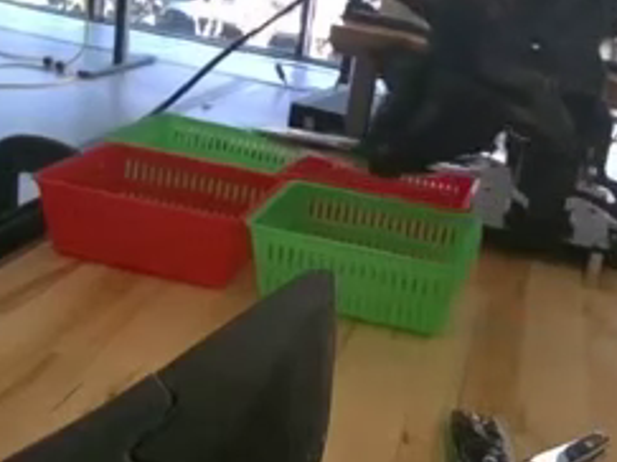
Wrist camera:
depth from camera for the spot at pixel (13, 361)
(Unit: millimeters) 483
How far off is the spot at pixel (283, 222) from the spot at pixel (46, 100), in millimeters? 3522
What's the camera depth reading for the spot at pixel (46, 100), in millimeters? 3896
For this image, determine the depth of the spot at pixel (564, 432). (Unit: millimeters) 465
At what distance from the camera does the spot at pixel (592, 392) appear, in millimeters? 509
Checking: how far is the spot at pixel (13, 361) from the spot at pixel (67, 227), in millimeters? 134
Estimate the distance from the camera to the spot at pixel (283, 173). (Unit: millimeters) 658
